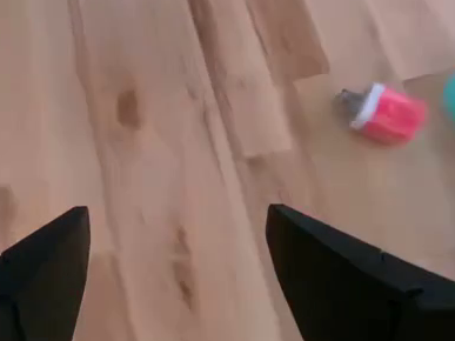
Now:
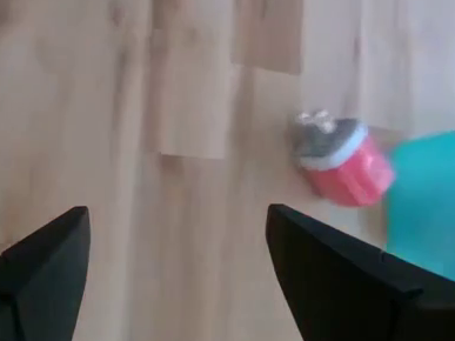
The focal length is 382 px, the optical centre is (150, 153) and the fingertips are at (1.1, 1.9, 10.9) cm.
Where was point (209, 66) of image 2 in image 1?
[259, 95]
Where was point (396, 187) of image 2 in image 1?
out of view
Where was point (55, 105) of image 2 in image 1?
[177, 156]
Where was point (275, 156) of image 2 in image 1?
[331, 130]
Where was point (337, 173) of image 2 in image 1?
[373, 125]
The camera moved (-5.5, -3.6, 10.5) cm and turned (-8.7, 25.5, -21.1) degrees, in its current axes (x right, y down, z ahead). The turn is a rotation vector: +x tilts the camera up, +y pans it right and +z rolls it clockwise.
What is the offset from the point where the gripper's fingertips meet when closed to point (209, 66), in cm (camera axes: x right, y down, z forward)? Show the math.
Same point in image 1: (259, 95)
Lens distortion: small
Corrected for the turn = (259, 95) rotated by (8.7, -25.5, 21.1) degrees = (114, 50)
Shift in x = 114 − 209 = -95 px
Pixels from centre = 114 − 150 = -36 px
Depth = (focal length × move right − pixels from centre × move ahead) / shift = (382 × (-5.5) − (-36) × 10.5) / (-95) = (-2101 − (-378)) / (-95) = -1723 / (-95) = 18.1 cm
Right of the camera = (x − centre x) × depth / focal length = (209 − 150) × 18.1 / 382 = 2.8 cm
Down from the camera = (y − centre y) × depth / focal length = (66 − 153) × 18.1 / 382 = -4.1 cm
From the fingertips = (right, down, depth) − fingertips = (2.8, -4.1, 18.1) − (1.1, 1.9, 10.9) = (1.7, -6.0, 7.2) cm
Between the fingers? no
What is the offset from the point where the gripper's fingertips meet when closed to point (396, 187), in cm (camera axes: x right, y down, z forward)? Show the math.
Same point in image 1: out of view, so can't triangulate
Depth ≈ 21.3 cm
Right of the camera ≈ 13.9 cm
Down from the camera ≈ 1.9 cm
From the fingertips = (right, down, depth) − fingertips = (13.9, 1.9, 21.3) − (1.1, 1.9, 10.9) = (12.8, 0.0, 10.4) cm
Between the fingers? no
